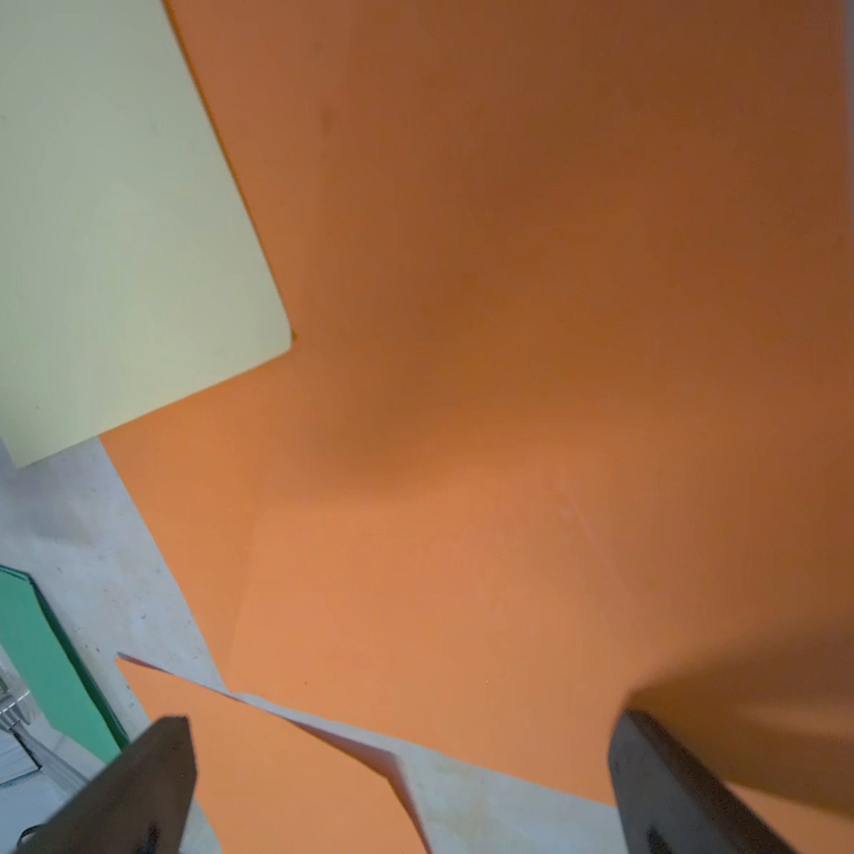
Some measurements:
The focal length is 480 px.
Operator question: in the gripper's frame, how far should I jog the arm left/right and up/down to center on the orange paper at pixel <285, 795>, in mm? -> Move 55 mm left and 134 mm down.
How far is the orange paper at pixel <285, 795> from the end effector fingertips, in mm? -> Approximately 157 mm.
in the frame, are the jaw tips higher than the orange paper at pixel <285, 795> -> Yes.
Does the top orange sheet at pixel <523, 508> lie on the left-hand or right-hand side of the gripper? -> Should be right.
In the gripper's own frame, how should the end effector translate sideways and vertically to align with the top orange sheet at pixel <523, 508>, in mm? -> It's 20 mm right and 41 mm up.
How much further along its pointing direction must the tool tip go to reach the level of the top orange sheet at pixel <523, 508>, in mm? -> 9 mm forward.
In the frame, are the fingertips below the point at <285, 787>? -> No.
